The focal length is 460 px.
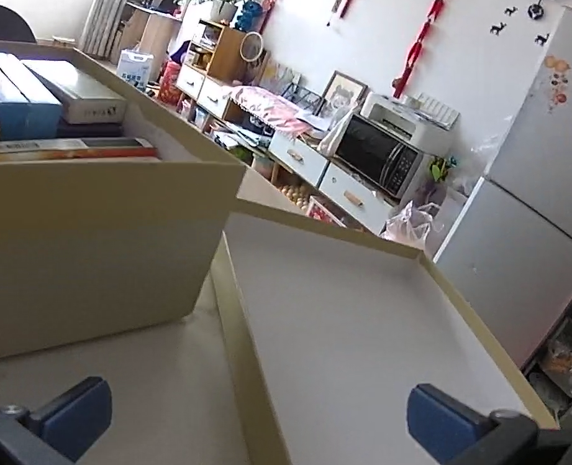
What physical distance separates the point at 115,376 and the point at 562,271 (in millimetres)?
1541

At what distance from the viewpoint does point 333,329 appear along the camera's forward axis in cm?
34.9

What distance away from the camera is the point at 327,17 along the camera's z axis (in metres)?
2.804

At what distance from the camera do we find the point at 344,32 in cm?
271.7

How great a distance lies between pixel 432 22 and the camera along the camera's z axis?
2.275 metres

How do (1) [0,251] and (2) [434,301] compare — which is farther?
(2) [434,301]

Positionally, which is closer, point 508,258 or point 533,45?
point 508,258

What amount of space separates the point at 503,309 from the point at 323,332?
4.716 feet

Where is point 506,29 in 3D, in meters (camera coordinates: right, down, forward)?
(1.100, -1.031, 1.969)

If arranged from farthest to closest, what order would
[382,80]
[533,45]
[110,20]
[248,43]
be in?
[110,20], [248,43], [382,80], [533,45]

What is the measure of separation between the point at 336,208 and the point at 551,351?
4.326 feet

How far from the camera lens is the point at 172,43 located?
402.7cm

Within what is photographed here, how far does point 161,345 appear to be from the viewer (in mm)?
271

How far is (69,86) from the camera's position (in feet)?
1.027

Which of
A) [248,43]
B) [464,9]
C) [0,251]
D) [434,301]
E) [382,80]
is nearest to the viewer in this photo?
[0,251]

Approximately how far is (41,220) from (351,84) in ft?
8.803

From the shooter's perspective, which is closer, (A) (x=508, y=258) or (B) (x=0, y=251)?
(B) (x=0, y=251)

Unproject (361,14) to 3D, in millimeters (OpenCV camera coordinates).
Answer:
(472, -1352, 2622)

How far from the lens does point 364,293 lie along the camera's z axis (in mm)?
426

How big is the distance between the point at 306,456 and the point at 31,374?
0.155 meters

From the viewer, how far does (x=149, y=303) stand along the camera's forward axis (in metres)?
0.265

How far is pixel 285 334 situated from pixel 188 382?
8.7 cm

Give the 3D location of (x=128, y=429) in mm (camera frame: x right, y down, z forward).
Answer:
(-78, 97, 207)
